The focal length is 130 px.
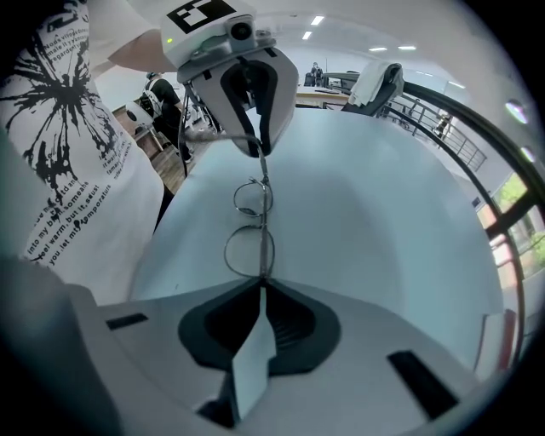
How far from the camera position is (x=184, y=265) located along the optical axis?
0.142m

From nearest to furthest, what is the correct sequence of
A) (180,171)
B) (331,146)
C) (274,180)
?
(274,180)
(331,146)
(180,171)

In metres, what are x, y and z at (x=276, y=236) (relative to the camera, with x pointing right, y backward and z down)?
(0.013, -0.153, 0.024)

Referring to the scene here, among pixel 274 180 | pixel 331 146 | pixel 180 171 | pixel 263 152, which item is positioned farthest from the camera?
pixel 180 171

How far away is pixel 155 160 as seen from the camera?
2.416 m

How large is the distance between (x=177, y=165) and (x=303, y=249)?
265.0 centimetres

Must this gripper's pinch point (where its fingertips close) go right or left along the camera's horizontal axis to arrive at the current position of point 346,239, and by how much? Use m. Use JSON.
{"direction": "right", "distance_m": 0.104}

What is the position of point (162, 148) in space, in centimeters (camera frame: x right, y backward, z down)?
(-278.8, -265.0, -184.1)

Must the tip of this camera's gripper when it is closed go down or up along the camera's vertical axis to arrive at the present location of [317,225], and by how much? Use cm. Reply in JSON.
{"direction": "up", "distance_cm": 4.2}

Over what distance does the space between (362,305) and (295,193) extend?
0.163 m

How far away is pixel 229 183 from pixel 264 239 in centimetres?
12.2

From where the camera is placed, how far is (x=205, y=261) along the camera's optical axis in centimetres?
14.4

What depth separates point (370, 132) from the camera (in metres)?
0.309

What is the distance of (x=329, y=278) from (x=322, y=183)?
142 millimetres

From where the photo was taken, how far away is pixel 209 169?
0.813ft

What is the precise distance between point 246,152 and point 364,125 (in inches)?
21.05

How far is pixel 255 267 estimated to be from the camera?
0.135m

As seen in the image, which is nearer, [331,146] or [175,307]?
[175,307]

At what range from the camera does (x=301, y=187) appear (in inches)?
7.56

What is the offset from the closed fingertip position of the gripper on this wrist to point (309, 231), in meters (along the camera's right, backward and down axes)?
(0.060, -0.045, -0.035)

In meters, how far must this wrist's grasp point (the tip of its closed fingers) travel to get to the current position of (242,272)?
0.033

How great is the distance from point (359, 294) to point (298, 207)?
128 millimetres

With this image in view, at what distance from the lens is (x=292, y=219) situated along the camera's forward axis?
163 millimetres

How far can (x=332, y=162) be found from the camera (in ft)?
0.731

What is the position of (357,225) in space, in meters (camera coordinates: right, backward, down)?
(0.120, -0.147, 0.011)

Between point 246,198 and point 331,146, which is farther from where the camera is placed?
point 331,146

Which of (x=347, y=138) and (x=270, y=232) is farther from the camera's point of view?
(x=347, y=138)
